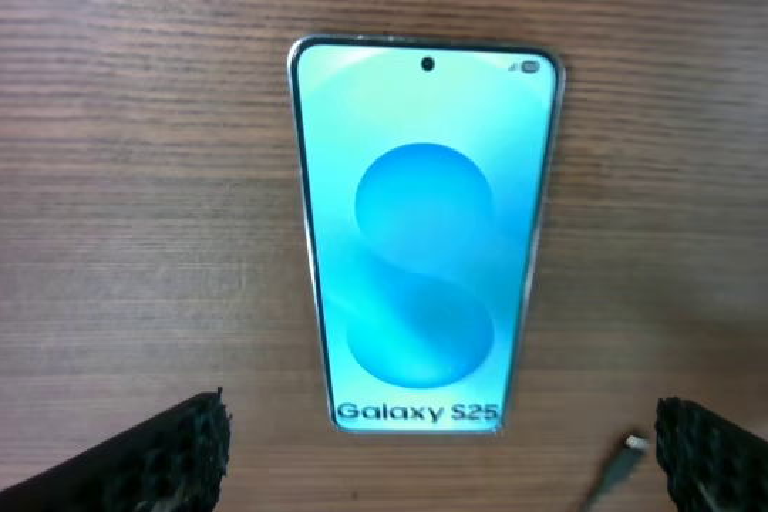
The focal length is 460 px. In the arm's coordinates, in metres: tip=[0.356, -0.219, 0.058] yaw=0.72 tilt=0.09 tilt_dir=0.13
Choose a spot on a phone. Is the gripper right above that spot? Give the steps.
Phone: pixel (427, 114)
Spot straight below the gripper: (435, 270)
Error right in the picture ≈ -0.001 m
Error up in the picture ≈ 0.049 m
Picture right, in the arm's axes = (cos(yaw), sin(yaw)) = (cos(0.72), sin(0.72)) = (0.752, 0.659)
Picture up, in the arm's axes = (-sin(yaw), cos(yaw)) = (-0.659, 0.752)
Move = error right × picture right + error up × picture up = -0.001 × (0.752, 0.659) + 0.049 × (-0.659, 0.752) = (-0.033, 0.036) m
Goal = tip + move = (0.356, -0.219) + (-0.033, 0.036) = (0.323, -0.183) m
Length of the move = √((-0.033)² + 0.036²) = 0.049 m
Lined up (within 0.02 m)? 0.049 ≥ 0.02, so no
